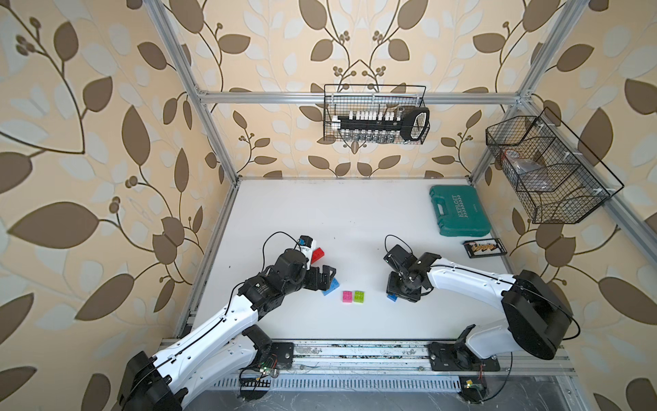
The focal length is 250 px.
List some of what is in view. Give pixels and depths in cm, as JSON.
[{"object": "black socket set holder", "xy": [410, 123], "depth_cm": 84.4}, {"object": "green plastic tool case", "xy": [459, 209], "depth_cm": 104.4}, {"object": "plastic bag in basket", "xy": [532, 175], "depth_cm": 71.3}, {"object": "horizontal aluminium frame bar", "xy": [198, 98], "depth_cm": 93.4}, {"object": "aluminium frame post", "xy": [570, 14], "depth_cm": 72.3}]
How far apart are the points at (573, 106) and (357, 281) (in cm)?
86.5
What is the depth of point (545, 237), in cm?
87.4
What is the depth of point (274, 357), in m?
0.750
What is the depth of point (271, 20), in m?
0.766
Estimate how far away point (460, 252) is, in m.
0.977
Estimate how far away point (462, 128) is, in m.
1.058
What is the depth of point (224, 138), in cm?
109.8
